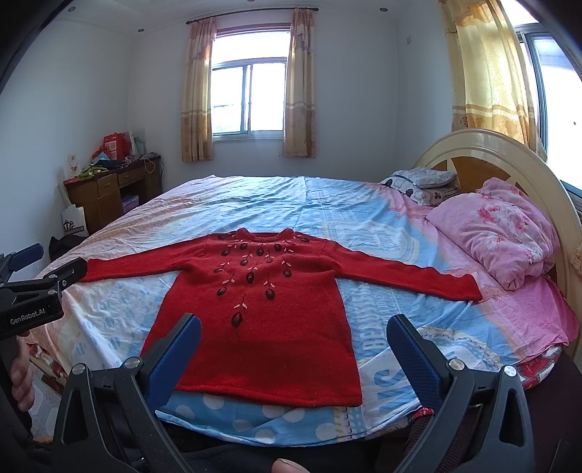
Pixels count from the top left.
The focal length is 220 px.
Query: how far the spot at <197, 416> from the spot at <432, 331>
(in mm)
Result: Around 404 mm
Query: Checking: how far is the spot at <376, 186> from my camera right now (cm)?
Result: Around 141.2 cm
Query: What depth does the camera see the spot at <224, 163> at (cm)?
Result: Around 224.7 cm
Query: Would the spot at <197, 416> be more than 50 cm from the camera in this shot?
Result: Nope
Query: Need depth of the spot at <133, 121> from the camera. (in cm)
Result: Around 192.6 cm
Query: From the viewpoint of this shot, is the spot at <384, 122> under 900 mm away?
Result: Nope
